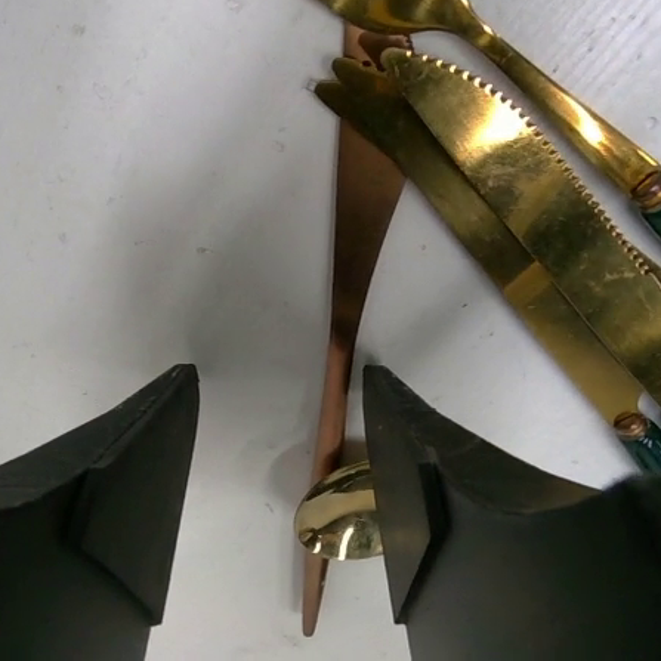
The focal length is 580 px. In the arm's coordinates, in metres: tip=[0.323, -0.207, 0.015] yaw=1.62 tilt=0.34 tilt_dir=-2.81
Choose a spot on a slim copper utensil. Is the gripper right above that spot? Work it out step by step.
Slim copper utensil: at (371, 181)
Where the gripper would land: (276, 373)
Offset right in the image: about 0.022 m
Offset up in the image: about 0.053 m
Image right, in the arm's axes = (cos(yaw), sin(yaw)) = (cos(1.62), sin(1.62)) = (-0.049, 0.999)
Image up, in the arm's axes = (-sin(yaw), cos(yaw)) = (-0.999, -0.049)
Move = offset right * image right + offset up * image up = 0.022 * (-0.049, 0.999) + 0.053 * (-0.999, -0.049) = (-0.054, 0.019) m
Target = tip + move = (0.323, -0.207) + (-0.054, 0.019) = (0.269, -0.188) m
Length of the move = sqrt((-0.054)^2 + 0.019^2) = 0.057 m
Lined up (within 0.02 m)? 0.057 >= 0.02, so no
